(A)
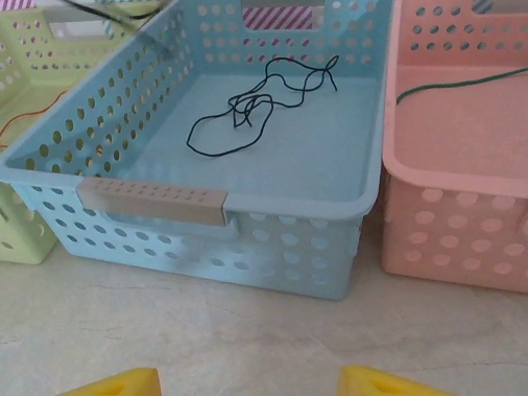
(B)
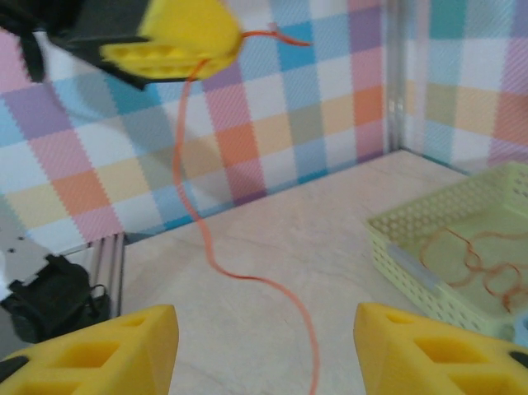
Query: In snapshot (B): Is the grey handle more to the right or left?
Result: right
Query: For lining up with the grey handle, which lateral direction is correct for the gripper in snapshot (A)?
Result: left
